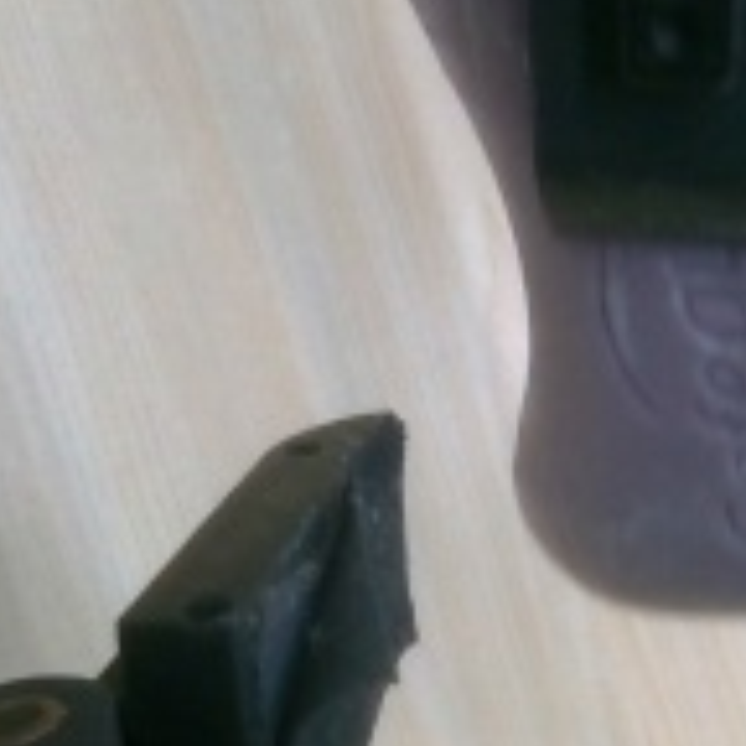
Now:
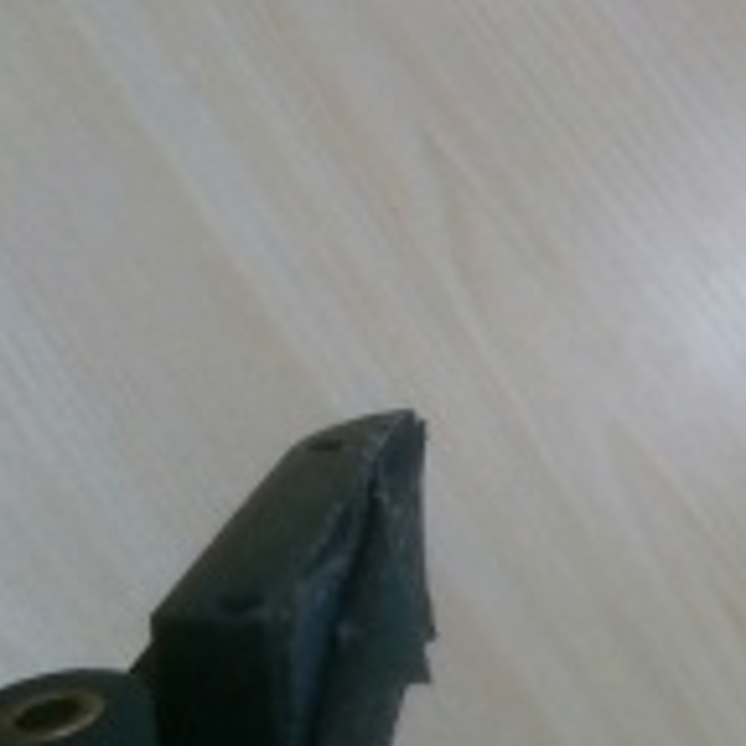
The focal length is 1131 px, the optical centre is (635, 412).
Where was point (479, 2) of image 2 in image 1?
hidden
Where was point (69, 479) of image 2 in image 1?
[64, 508]
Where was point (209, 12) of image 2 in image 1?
[305, 17]
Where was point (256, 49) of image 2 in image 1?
[341, 66]
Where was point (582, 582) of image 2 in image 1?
[527, 694]
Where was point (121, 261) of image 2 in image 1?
[164, 274]
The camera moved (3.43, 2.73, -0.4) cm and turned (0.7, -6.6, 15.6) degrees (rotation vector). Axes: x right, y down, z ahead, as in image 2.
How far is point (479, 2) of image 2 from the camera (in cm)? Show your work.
In image 1: hidden, so can't triangulate
Estimated depth ≈ 32.5 cm
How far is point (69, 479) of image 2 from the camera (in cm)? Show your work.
In image 1: (64, 508)
Lens distortion: small
Without the rotation = (64, 508) rotated by (-0.7, 6.6, -15.6) degrees = (262, 643)
Disparity in x = 262 - 69 = 193 px
Pixels from centre = 262 - 635 = -373 px
Depth = (focal length · move right - pixels from centre · move ahead) / disparity = (1131 · 3.43 - (-373) · (-0.4)) / 193 = (3879.33 - 149.2) / 193 = 3730.13 / 193 = 19.3 cm
